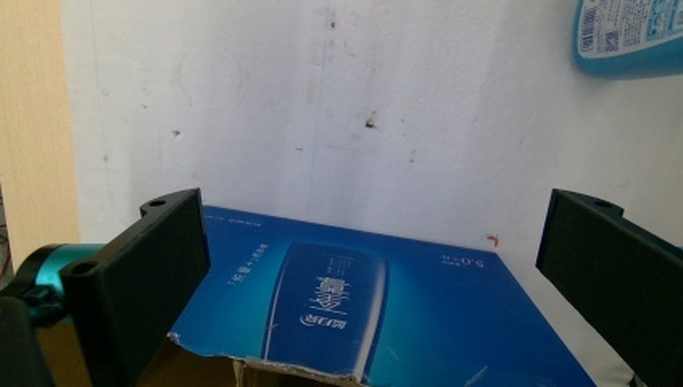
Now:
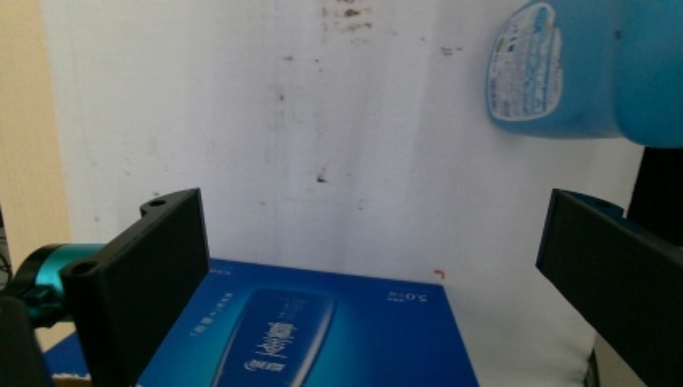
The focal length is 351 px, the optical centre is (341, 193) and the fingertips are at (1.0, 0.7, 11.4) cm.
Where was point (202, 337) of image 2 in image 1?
[242, 287]
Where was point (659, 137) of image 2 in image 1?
out of view
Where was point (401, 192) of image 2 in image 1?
[461, 144]
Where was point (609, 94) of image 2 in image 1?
out of view
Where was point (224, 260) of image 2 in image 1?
[252, 213]
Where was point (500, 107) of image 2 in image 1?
[598, 42]
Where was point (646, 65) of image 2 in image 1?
out of view
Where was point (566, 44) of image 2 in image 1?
out of view
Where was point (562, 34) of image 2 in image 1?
out of view
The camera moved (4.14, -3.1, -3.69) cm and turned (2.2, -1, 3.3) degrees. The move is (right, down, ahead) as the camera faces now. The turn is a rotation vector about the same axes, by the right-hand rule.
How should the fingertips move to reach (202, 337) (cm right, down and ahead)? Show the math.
Same point in image 1: (242, 287)
Lens distortion: small
Corrected for the turn = (242, 287) rotated by (-2.2, 1, -3.3) degrees = (253, 307)
Disparity in x = 253 - 202 = 51 px
Pixels from centre = 253 - 341 = -88 px
Depth = (focal length * move right - pixels from centre * move ahead) / disparity = (351 * 4.14 - (-88) * (-3.69)) / 51 = (1453.14 - 324.72) / 51 = 1128.42 / 51 = 22.1 cm
Right of the camera = (x - centre x) * depth / focal length = (202 - 341) * 22.1 / 351 = -8.8 cm
Down from the camera = (y - centre y) * depth / focal length = (337 - 193) * 22.1 / 351 = 9.1 cm
From the fingertips = (right, down, depth) - fingertips = (-8.8, 9.1, 22.1) - (1.0, 0.7, 11.4) = (-9.8, 8.4, 10.7) cm
Between the fingers? no
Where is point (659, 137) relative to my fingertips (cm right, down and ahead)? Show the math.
Same point in image 1: out of view, so can't triangulate
Estimated depth ≈ 14.1 cm
Right of the camera = (x - centre x) * depth / focal length = (659 - 341) * 14.1 / 351 = 12.8 cm
Down from the camera = (y - centre y) * depth / focal length = (137 - 193) * 14.1 / 351 = -2.2 cm
From the fingertips = (right, down, depth) - fingertips = (12.8, -2.2, 14.1) - (1.0, 0.7, 11.4) = (11.8, -2.9, 2.7) cm
Between the fingers? no
